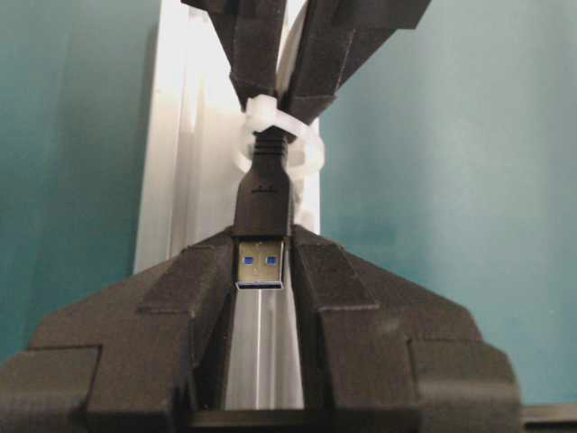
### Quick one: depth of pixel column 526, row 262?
21.1cm

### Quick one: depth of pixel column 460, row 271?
20.9cm

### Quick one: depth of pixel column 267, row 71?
13.7cm

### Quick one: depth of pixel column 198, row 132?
20.9cm

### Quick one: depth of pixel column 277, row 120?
16.4cm

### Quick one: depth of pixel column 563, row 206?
21.8cm

